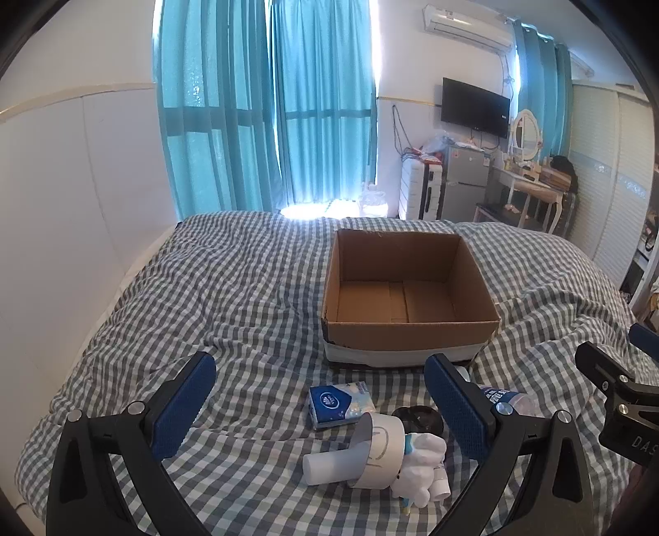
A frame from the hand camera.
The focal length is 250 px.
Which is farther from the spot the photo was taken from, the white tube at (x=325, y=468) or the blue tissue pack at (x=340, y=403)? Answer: The blue tissue pack.
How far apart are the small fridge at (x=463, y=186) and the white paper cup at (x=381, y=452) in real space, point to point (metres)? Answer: 2.168 m.
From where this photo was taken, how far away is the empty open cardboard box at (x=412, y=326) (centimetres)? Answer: 26.0 cm.
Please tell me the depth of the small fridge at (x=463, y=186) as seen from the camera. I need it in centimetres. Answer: 174.9 cm.
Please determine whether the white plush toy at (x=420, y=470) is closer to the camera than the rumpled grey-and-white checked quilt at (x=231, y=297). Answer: Yep.
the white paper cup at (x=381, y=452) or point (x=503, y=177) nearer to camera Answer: The white paper cup at (x=381, y=452).
